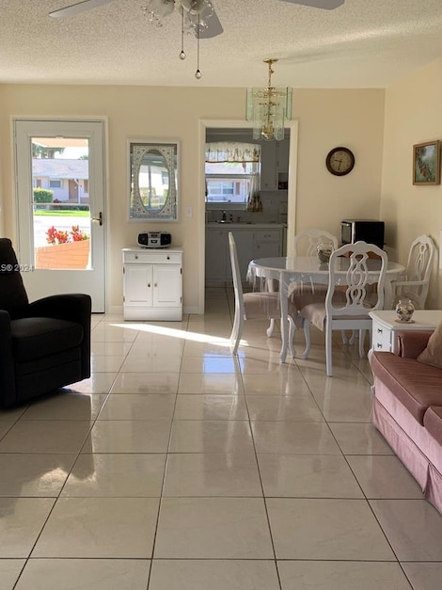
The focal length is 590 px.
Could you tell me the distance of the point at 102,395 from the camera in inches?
157

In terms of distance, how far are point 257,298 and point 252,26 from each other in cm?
213

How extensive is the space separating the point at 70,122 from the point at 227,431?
13.7ft

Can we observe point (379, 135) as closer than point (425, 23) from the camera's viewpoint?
No

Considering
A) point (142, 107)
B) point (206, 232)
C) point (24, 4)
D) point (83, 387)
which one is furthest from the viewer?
point (206, 232)

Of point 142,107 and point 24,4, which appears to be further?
point 142,107

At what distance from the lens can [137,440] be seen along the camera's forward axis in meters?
3.26

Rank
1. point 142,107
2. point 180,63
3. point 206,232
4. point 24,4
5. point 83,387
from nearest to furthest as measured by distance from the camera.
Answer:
1. point 24,4
2. point 83,387
3. point 180,63
4. point 142,107
5. point 206,232

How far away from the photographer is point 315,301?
4.94 metres

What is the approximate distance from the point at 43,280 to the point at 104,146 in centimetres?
162

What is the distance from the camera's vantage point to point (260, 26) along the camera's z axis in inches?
152

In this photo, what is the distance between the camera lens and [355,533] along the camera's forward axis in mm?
2420

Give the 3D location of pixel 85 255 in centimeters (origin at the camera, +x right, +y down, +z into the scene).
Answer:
(-150, -44, 642)

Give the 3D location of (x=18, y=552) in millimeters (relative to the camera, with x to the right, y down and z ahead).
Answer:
(-769, 976, 2259)

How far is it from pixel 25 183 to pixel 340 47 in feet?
11.8

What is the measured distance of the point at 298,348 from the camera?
5.23 metres

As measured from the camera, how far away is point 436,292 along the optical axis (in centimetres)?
481

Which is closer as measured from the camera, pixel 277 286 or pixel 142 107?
pixel 277 286

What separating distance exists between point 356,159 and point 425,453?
4.25 m

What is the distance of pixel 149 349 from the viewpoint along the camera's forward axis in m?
5.15

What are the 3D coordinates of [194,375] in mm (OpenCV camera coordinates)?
(-202, 603, 4424)

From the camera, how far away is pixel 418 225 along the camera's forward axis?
5.29m

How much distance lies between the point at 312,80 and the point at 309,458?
158 inches
